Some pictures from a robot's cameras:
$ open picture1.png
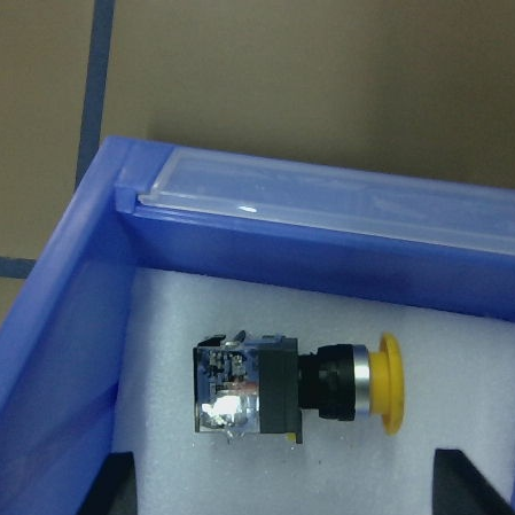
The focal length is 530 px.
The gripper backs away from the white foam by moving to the left.
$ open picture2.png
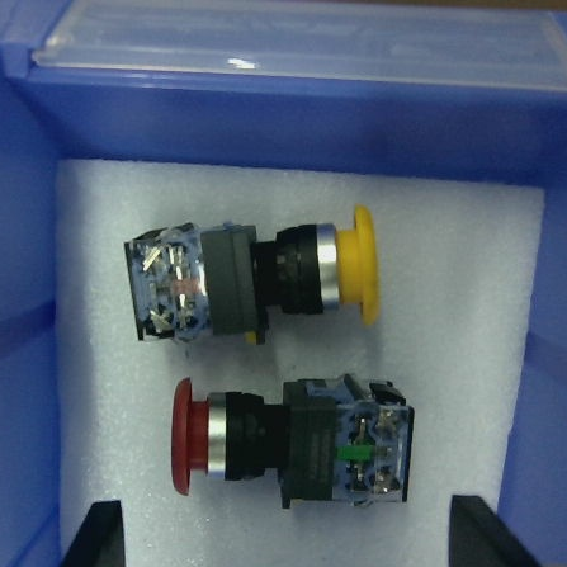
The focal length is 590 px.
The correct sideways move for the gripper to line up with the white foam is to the right.
